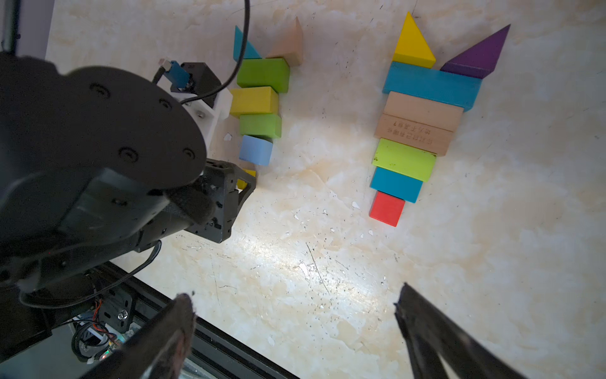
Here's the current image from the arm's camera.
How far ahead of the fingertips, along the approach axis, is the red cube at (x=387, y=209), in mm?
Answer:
Looks like 141 millimetres.
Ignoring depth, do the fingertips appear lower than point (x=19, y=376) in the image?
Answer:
No.
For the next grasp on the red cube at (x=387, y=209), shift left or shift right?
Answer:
It's right for the red cube at (x=387, y=209).
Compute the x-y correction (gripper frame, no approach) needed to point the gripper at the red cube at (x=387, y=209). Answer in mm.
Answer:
Shift 102 millimetres to the right and 44 millimetres down.
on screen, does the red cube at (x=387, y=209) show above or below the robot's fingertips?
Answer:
The red cube at (x=387, y=209) appears above the robot's fingertips in the picture.
